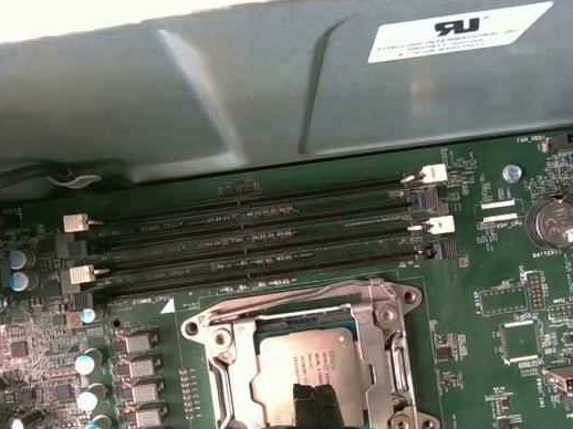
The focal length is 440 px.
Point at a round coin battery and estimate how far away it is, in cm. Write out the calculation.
Pixel: (554, 223)
Edge pixels: (546, 197), (562, 248)
Apparent span = √((562 − 546)² + (248 − 197)²) = 53 px
Physical span ≈ 2.2 cm
Distance = focal length × physical span / apparent span = 440 × 2.2 / 53 = 18.3 cm
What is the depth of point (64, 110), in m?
0.101
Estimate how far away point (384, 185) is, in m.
0.185
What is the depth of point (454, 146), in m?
0.190
